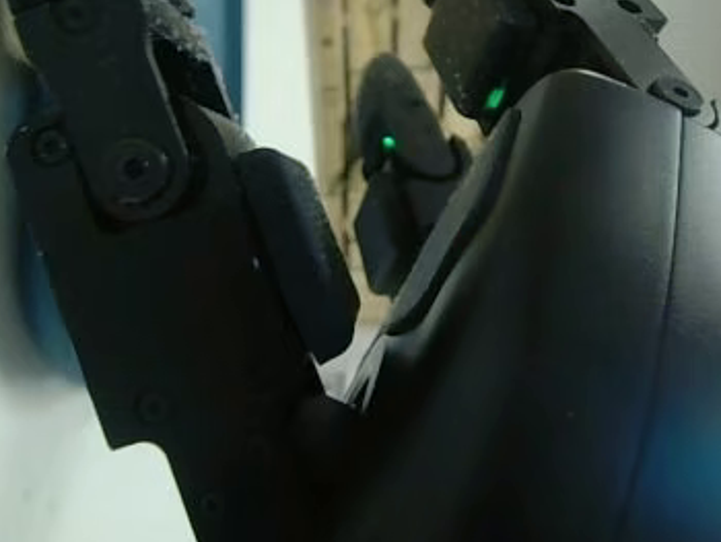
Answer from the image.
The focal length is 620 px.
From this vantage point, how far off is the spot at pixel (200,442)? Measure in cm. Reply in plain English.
Its depth is about 7.2 cm.

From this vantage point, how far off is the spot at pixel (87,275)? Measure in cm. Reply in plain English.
Its depth is about 7.3 cm.

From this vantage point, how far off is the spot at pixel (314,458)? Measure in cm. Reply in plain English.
Its depth is about 7.1 cm.

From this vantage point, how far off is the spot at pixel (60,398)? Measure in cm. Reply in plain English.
Its depth is about 18.0 cm.

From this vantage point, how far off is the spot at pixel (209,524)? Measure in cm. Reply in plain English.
Its depth is about 7.3 cm.

